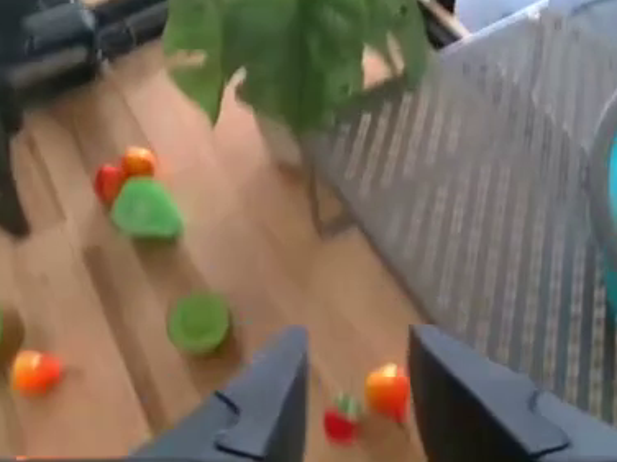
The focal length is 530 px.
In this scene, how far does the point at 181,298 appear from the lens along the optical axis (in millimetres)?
411

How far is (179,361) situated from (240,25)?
256 millimetres

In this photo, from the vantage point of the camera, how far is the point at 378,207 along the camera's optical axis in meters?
0.32

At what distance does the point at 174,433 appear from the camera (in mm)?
62

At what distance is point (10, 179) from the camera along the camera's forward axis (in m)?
0.28

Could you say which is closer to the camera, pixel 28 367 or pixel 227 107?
pixel 28 367

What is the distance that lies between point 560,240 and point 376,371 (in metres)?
0.17

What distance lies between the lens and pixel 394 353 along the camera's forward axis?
1.334 ft

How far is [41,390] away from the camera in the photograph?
416mm

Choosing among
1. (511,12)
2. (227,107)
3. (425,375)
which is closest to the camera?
(425,375)

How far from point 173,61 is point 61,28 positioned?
8.4cm

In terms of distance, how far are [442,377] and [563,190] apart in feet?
0.86

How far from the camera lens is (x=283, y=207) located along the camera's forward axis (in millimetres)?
484

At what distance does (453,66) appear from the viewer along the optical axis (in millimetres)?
363

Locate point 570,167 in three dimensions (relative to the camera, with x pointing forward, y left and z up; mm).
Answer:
(315, -156, 38)

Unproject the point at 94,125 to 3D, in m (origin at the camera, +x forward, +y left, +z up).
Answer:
(0.556, 0.222, 0.109)

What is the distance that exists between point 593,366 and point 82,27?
32.9cm

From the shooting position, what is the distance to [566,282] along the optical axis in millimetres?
279

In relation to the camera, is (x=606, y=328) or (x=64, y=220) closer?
(x=606, y=328)

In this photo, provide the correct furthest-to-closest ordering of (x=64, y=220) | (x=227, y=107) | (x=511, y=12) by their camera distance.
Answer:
(x=511, y=12), (x=227, y=107), (x=64, y=220)

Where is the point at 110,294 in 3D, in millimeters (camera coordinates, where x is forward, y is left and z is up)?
(456, 170, -55)

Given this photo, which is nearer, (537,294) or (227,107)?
(537,294)

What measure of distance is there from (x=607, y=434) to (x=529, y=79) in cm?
33.5
